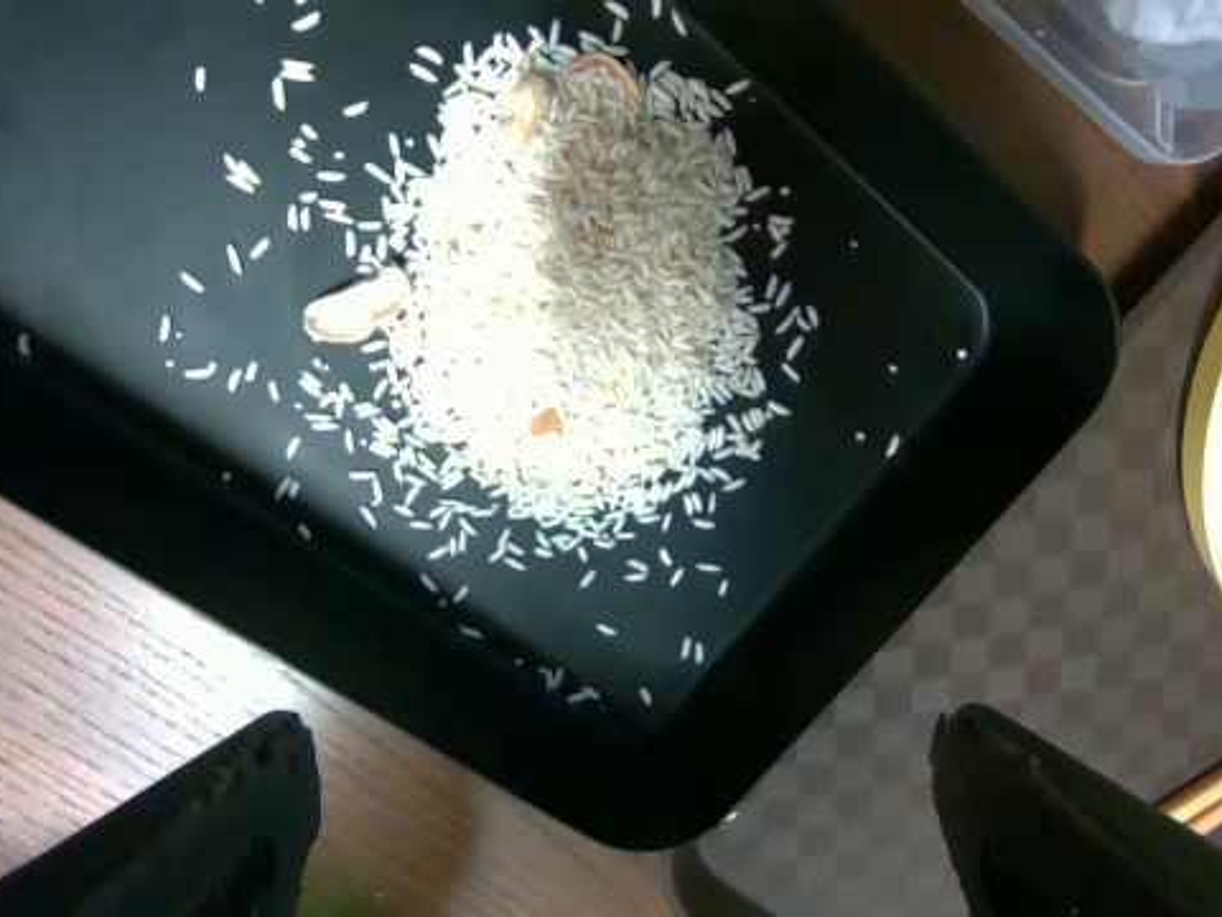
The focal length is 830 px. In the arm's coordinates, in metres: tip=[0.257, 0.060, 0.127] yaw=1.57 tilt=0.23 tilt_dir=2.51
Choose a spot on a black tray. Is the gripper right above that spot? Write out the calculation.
Black tray: pixel (34, 205)
Going straight down, the gripper lands at: (550, 453)
Gap right in the image ~ -0.121 m
Gap up in the image ~ 0.063 m
Image right, in the arm's axes = (cos(yaw), sin(yaw)) = (cos(1.57), sin(1.57)) = (0.001, 1.000)
Image up, in the arm's axes = (-sin(yaw), cos(yaw)) = (-1.000, 0.001)
Move = gap right * image right + gap up * image up = -0.121 * (0.001, 1.000) + 0.063 * (-1.000, 0.001) = (-0.063, -0.121) m
New position = tip + move = (0.257, 0.060) + (-0.063, -0.121) = (0.194, -0.061) m
Distance to move = sqrt((-0.063)**2 + (-0.121)**2) = 0.136 m
Lined up (within 0.02 m)? 0.136 >= 0.02, so no
